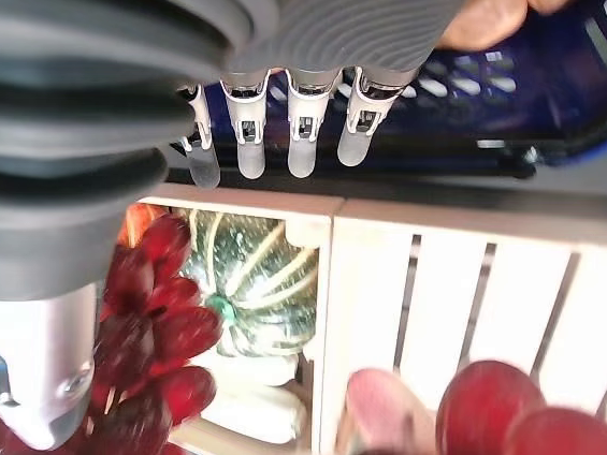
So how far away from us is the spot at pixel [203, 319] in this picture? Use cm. 12.4 centimetres.
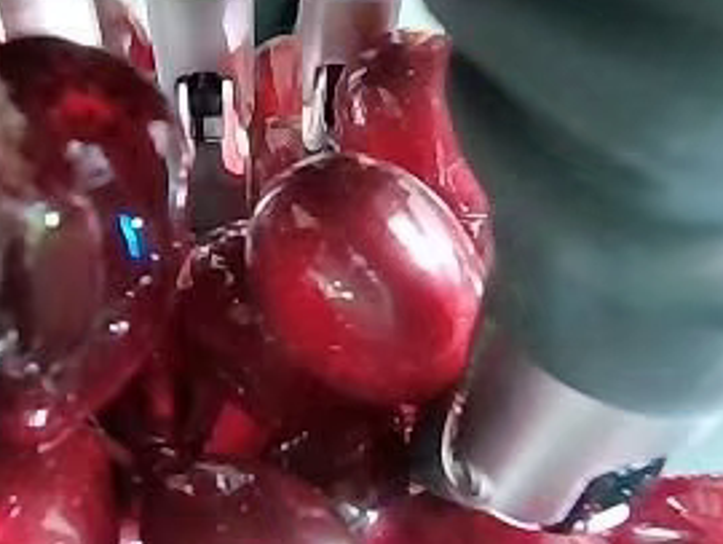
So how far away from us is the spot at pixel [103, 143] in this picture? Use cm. 7.8 centimetres.
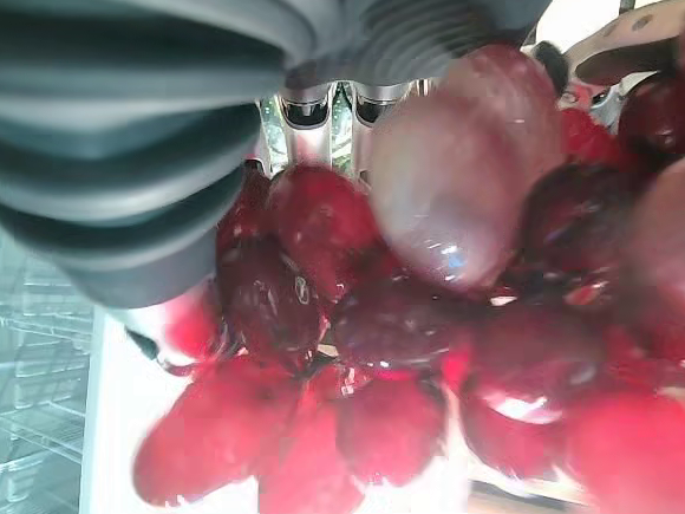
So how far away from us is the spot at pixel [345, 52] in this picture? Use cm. 7.5 centimetres.
